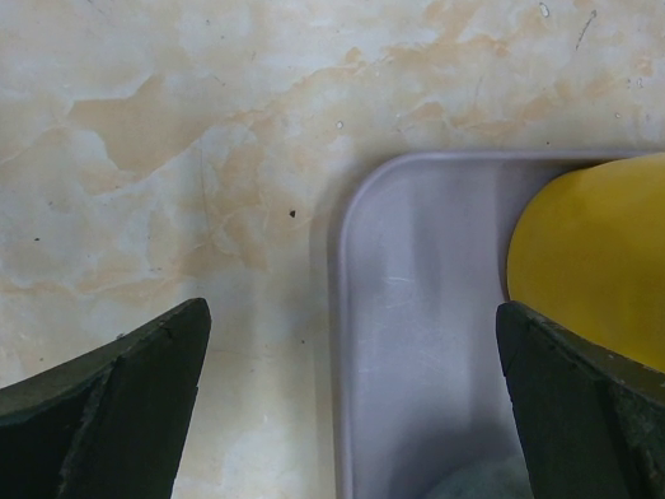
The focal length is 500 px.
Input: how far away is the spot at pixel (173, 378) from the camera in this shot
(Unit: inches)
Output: Close to 4.9 in.
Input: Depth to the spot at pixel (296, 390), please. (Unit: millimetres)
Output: I'd say 186 mm.
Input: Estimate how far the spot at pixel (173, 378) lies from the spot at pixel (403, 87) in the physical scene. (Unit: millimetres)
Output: It comes to 132 mm.
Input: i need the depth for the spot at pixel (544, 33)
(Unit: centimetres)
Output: I'd estimate 20.2 cm.
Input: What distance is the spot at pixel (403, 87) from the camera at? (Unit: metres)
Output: Looks like 0.188 m.
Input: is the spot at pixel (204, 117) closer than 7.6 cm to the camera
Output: No.
